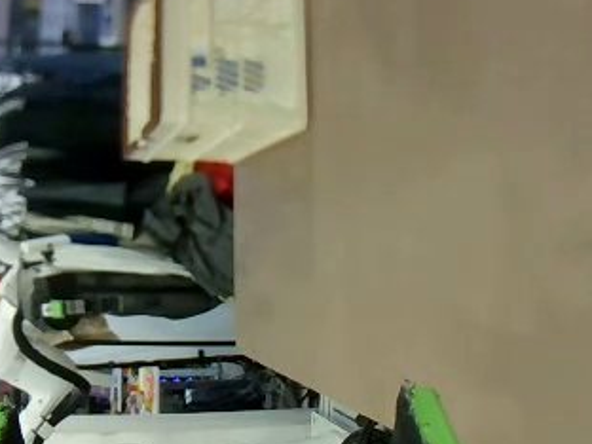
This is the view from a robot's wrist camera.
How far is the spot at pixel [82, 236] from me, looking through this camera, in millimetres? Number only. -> 1918
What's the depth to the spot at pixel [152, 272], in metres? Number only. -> 1.850
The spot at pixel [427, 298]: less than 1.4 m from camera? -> yes
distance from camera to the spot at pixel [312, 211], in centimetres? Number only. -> 89.1
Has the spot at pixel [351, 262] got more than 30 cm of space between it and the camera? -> yes
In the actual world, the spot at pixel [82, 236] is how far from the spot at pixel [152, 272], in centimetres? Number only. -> 25.0
